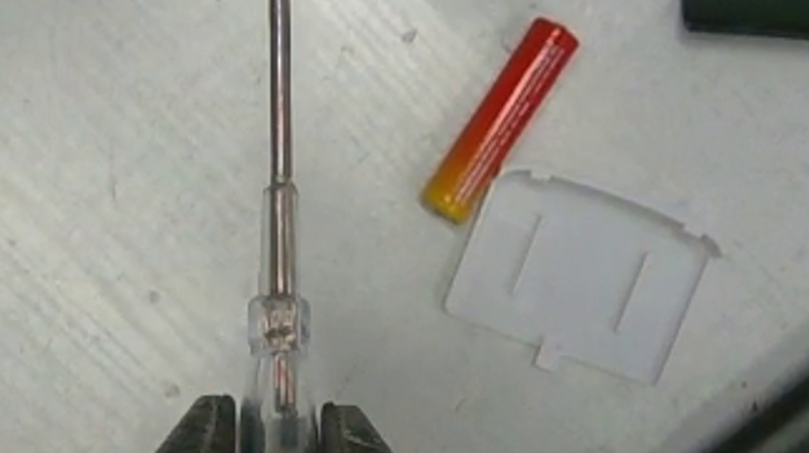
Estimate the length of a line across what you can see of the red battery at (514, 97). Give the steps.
True size ≈ 4.3 cm
Endpoints: (438, 214), (561, 25)
Size in the image = √((561 - 438)² + (214 - 25)²) = 225 px
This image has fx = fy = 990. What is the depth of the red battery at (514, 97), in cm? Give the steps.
Depth = focal length · true size / size in the image = 990 · 4.3 / 225 = 18.9 cm
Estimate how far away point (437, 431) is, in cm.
21.2
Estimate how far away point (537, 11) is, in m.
0.199
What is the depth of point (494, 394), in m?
0.210
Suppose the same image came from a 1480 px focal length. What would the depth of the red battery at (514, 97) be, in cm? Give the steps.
Depth = focal length · true size / size in the image = 1480 · 4.3 / 225 = 28.3 cm
